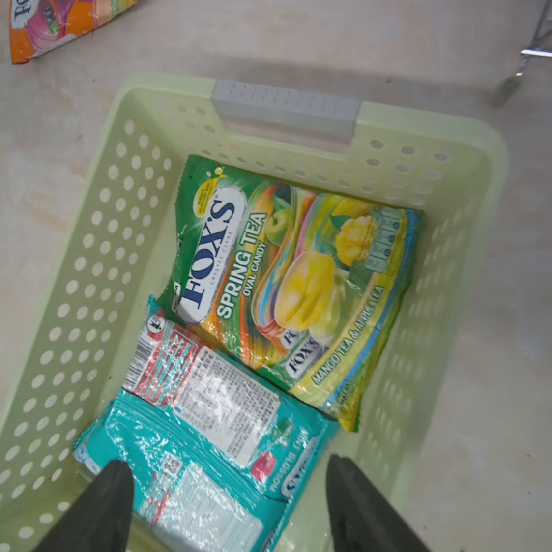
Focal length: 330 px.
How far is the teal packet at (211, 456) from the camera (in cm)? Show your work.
True span ≈ 13.0 cm
Endpoints: (119, 394), (291, 510)
Span in the image = √((291 - 119)² + (510 - 394)²) = 207 px
Depth = focal length · true span / span in the image = 330 · 13.0 / 207 = 20.7 cm
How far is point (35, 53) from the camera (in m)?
0.344
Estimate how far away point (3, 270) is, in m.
0.335
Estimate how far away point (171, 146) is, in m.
0.256
